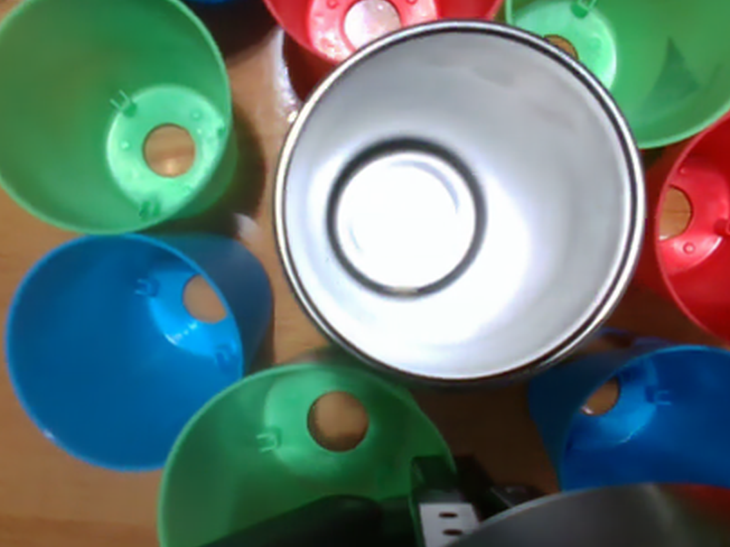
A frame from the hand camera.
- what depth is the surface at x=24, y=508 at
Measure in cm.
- Around 35.0 centimetres.
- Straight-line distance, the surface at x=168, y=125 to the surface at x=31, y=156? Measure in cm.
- approx 7.9 centimetres
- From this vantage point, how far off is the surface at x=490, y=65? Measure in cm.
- That's 20.3 centimetres.
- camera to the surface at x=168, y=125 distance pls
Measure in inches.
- Close to 13.0 inches.
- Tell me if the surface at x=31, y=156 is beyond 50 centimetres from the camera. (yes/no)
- No
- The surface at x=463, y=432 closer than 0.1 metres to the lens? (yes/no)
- No
